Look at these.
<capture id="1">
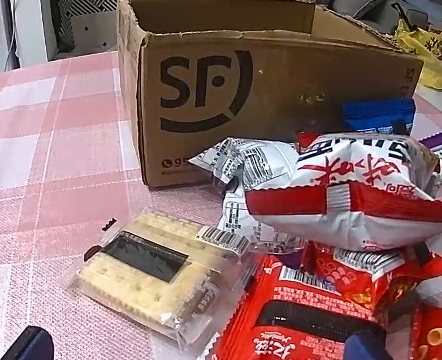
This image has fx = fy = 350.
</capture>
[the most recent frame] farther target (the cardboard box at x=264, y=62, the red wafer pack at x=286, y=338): The cardboard box.
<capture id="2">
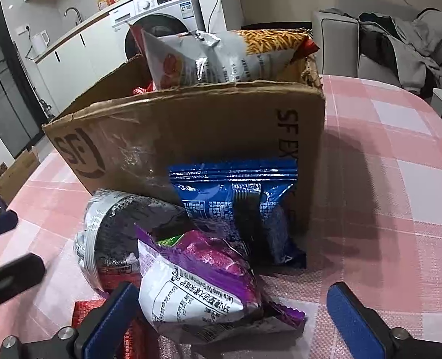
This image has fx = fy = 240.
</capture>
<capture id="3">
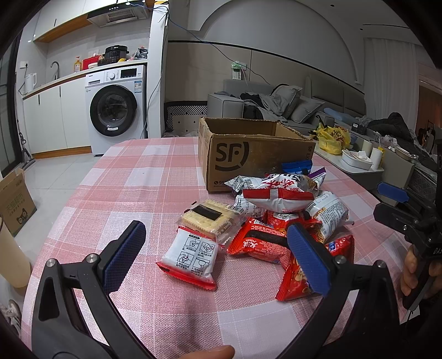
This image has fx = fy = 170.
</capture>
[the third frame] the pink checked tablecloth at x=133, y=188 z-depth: 36.0 cm.
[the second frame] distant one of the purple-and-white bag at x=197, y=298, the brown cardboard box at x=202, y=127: The brown cardboard box.
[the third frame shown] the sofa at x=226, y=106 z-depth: 172.6 cm.
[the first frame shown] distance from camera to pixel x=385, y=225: 13.9 cm.
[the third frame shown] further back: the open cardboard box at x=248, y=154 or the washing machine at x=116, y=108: The washing machine.
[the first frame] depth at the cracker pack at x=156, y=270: 17.4 cm.
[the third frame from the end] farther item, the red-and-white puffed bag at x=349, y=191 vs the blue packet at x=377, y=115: The blue packet.
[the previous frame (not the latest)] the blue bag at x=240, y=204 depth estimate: 12.5 cm.
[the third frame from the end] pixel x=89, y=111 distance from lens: 39.2 cm.
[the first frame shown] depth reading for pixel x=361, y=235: 14.6 cm.
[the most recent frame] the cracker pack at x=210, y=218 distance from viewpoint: 24.9 cm.
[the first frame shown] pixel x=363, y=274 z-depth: 15.4 cm.
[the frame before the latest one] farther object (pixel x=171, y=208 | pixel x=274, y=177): Pixel x=171, y=208.
